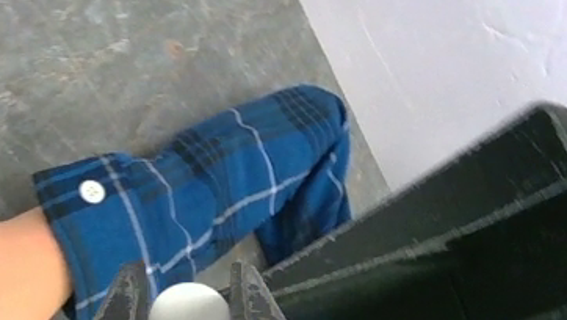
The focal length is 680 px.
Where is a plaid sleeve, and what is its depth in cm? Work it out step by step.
Location: (246, 174)
Endpoints: (180, 133), (221, 254)
Apparent size = √((221 - 180)² + (254 - 133)²) = 128 px
Real size ≈ 8.4 cm
Distance from the camera = focal length · real size / apparent size = 680 · 8.4 / 128 = 44.6 cm
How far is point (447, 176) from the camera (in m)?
0.165
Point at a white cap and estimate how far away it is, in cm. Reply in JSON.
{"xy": [191, 312], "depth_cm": 12.5}
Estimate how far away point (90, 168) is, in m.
0.351
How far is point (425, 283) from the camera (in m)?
0.182
